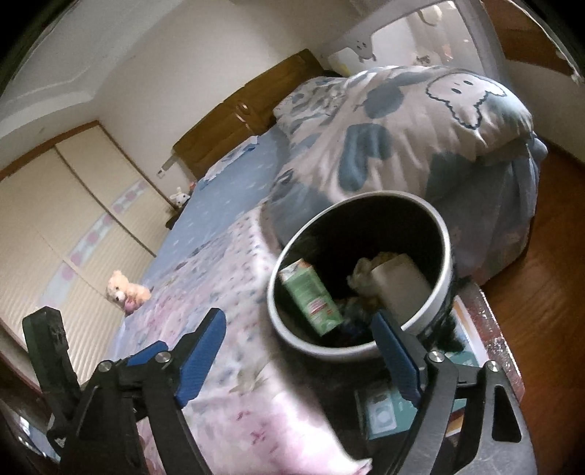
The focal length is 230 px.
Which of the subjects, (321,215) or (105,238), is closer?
(321,215)

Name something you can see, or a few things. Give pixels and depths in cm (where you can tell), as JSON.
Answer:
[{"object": "plush toy", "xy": [126, 290], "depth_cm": 67.3}, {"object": "wardrobe", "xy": [55, 218]}, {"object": "green carton", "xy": [310, 296], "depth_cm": 24.8}, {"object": "pale box", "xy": [400, 289], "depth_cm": 21.9}, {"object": "round grey trash bin", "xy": [289, 329], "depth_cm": 22.0}, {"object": "rolled blue-patterned duvet", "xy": [402, 135], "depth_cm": 28.9}]

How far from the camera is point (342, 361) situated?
0.167 meters

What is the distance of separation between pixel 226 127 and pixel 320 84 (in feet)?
3.479

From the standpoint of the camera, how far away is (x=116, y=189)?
1.789 meters

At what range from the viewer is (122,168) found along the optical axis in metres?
1.939

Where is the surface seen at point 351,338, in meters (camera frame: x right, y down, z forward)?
(0.063, 0.101, 0.242)

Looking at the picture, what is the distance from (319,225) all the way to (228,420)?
10.51 inches

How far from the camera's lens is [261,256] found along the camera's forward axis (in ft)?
1.221

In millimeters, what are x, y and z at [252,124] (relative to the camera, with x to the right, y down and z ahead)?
(-459, -1276, 1995)

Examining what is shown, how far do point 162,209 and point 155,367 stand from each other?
2862 millimetres

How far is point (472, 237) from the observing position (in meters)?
0.377

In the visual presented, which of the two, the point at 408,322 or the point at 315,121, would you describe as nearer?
the point at 408,322

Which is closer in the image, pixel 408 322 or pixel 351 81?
pixel 408 322

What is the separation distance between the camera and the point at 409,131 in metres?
0.282

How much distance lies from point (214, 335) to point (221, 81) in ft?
8.255

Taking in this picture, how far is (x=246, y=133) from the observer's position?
204.7 centimetres

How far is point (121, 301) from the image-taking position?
2.135 ft
